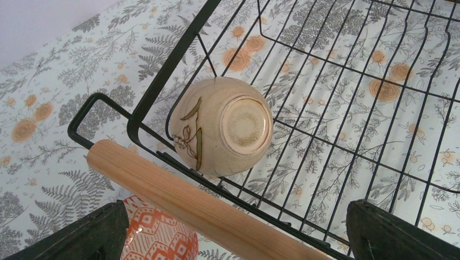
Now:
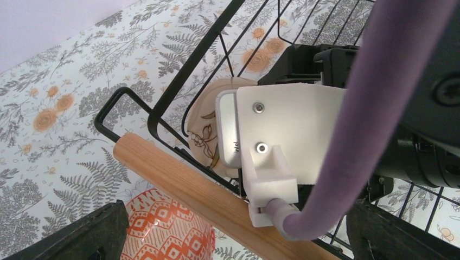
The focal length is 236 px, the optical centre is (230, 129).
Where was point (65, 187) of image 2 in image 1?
[47, 198]
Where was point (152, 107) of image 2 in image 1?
[131, 112]
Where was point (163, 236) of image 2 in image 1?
[148, 242]
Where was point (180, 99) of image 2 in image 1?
[162, 102]
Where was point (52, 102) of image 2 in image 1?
[31, 111]
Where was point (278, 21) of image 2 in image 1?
[259, 19]
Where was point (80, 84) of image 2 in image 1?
[58, 92]
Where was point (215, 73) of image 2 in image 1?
[196, 74]
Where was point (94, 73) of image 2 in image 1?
[73, 79]
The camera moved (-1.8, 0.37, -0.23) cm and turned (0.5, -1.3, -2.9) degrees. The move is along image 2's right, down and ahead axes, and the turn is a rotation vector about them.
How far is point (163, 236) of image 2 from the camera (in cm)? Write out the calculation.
In image 1: (148, 242)
Lens distortion: small
Without the rotation = (148, 242) rotated by (-0.5, 1.3, 2.9) degrees = (148, 239)
Shift in x = 148 − 163 = -15 px
Pixels from centre = 148 − 230 = -82 px
Depth = (focal length × move right − pixels from centre × move ahead) ÷ shift = (236 × (-1.8) − (-82) × (-0.23)) ÷ (-15) = (-424.8 − 18.86) ÷ (-15) = -443.66 ÷ (-15) = 29.6 cm
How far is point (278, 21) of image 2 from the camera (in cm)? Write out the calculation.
In image 1: (259, 19)
Lens distortion: small
Without the rotation = (259, 19) rotated by (-0.5, 1.3, 2.9) degrees = (270, 23)
Shift in x = 270 − 278 = -8 px, too small to triangulate
Depth by eye ≈ 40.3 cm
